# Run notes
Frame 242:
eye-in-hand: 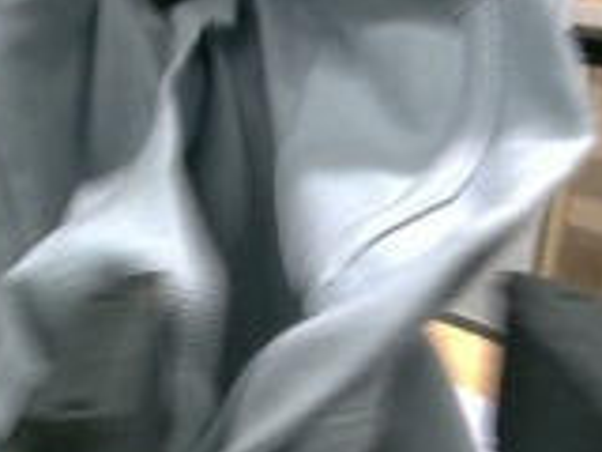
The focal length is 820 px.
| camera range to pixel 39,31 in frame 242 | 19 cm. |
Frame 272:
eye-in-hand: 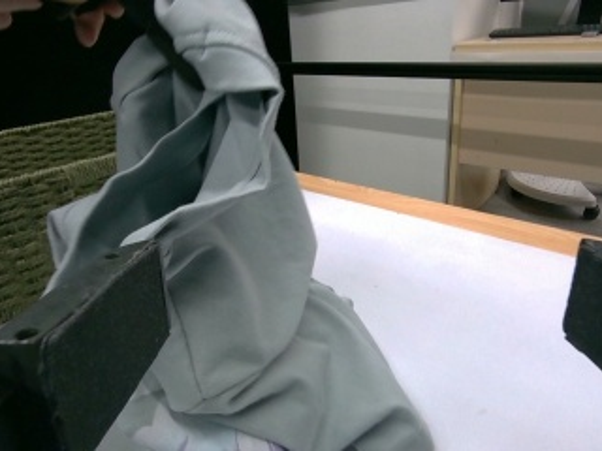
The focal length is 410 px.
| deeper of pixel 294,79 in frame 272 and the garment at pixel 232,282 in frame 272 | Pixel 294,79 in frame 272. |
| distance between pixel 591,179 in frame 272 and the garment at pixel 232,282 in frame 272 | 137 cm. |
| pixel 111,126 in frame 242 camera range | 19 cm. |
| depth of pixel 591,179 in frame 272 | 120 cm. |
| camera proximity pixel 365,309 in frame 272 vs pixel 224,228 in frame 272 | Pixel 224,228 in frame 272. |
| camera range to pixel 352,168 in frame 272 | 175 cm. |
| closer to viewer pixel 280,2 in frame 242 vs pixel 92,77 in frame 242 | Pixel 280,2 in frame 242. |
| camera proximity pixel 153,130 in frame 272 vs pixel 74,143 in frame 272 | Pixel 153,130 in frame 272. |
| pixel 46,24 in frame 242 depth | 19 cm. |
